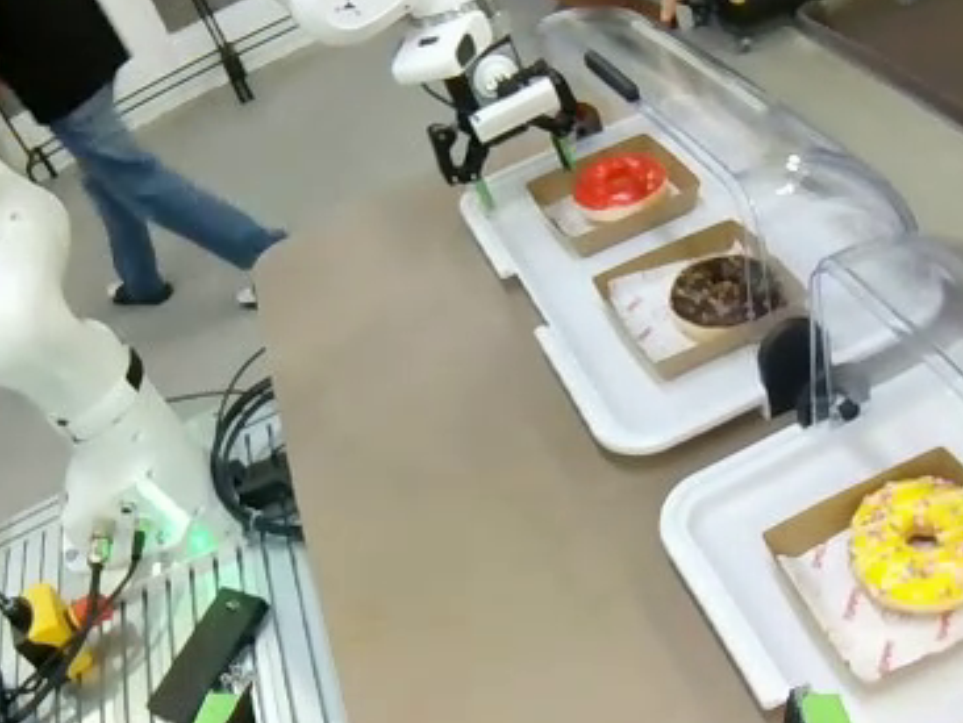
The width of the red-iced donut at (619, 187) is 9.1 centimetres.
In this photo, of the red-iced donut at (619, 187) and the yellow donut at (924, 545), the one closer to the camera is the yellow donut.
